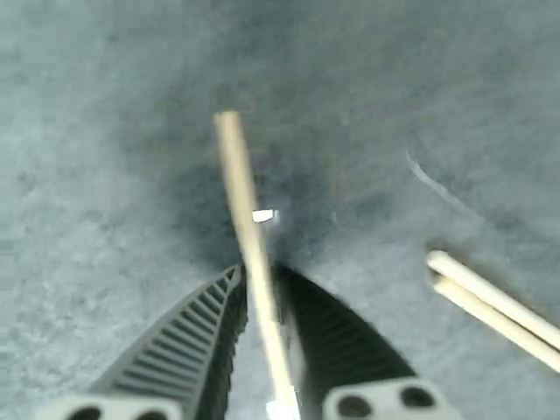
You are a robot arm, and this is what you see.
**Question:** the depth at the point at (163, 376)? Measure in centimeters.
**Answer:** 8.2 centimeters.

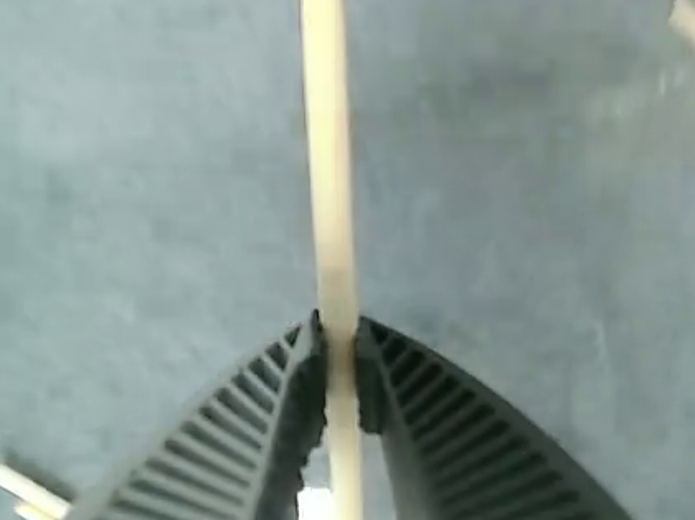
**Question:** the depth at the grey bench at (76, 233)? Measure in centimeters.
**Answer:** 25.6 centimeters.

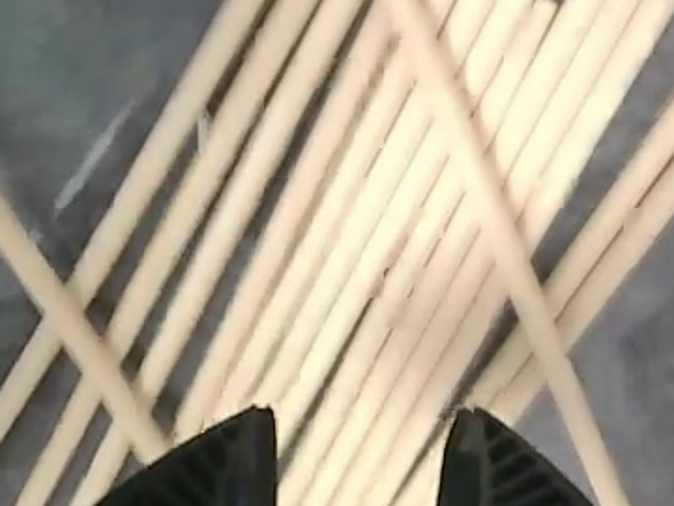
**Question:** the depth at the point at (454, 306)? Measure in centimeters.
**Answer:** 16.5 centimeters.

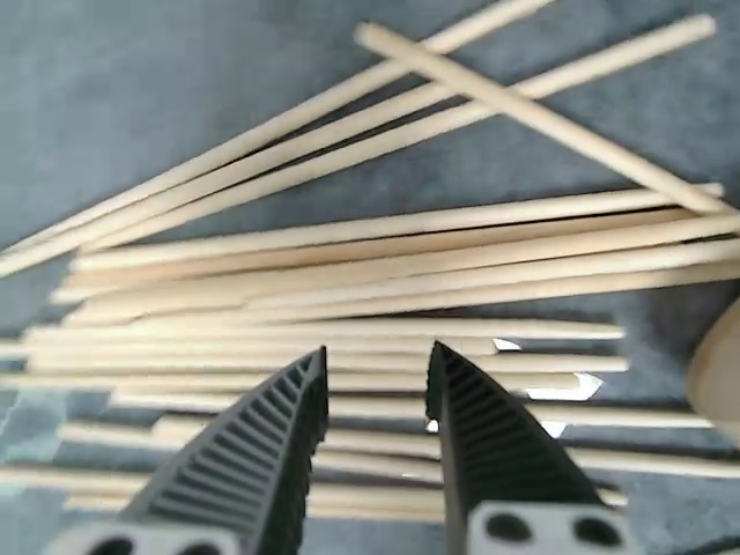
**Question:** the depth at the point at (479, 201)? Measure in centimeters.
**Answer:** 15.9 centimeters.

